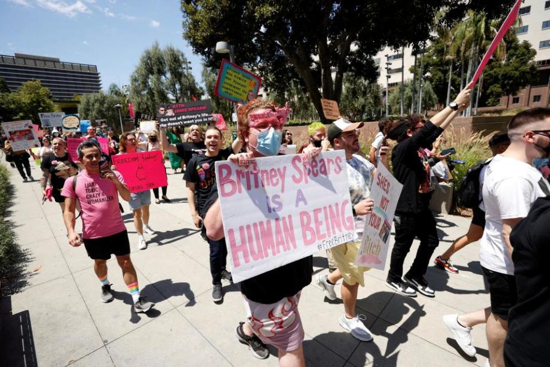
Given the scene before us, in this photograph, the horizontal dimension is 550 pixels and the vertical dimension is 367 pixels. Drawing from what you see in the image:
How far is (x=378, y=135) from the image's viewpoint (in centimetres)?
484

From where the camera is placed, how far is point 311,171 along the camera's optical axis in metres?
1.76

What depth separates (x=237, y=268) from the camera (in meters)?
1.42

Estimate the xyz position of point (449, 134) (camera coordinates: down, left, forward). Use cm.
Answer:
(-142, -505, 771)

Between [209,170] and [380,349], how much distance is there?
101 inches

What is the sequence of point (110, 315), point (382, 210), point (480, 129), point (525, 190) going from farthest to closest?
point (480, 129)
point (110, 315)
point (382, 210)
point (525, 190)

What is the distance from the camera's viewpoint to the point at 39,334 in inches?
109

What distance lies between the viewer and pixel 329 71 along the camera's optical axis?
15.0m

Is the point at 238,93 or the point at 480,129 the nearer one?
the point at 238,93

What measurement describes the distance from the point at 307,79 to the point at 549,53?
49.2m

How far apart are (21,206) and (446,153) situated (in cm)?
1090

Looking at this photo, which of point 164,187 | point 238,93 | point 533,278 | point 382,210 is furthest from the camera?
point 164,187

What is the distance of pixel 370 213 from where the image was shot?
6.53 ft

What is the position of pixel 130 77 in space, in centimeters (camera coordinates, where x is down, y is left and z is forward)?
(-1246, 1690, 3125)

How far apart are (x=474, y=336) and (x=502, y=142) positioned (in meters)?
2.07

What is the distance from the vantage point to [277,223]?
1587 mm

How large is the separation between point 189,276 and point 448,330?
312 centimetres

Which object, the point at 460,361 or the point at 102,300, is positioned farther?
the point at 102,300

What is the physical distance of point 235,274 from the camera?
1403mm

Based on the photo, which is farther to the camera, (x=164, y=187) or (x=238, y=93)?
(x=164, y=187)

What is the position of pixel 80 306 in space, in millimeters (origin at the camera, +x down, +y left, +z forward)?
(1479, 2341, 3207)

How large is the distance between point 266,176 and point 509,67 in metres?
46.3

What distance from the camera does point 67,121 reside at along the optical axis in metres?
17.4
